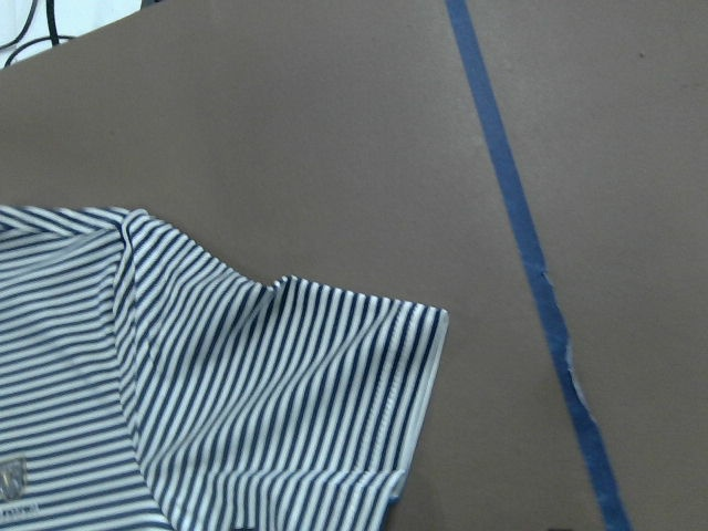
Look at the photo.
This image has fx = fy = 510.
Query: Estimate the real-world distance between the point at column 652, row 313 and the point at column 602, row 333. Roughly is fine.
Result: The distance is about 2 cm.
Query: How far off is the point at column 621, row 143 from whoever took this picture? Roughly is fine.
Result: I'd estimate 24 cm.
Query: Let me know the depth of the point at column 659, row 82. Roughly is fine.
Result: The point at column 659, row 82 sits about 24 cm away.
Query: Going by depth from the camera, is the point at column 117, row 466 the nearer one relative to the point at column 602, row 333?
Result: No.
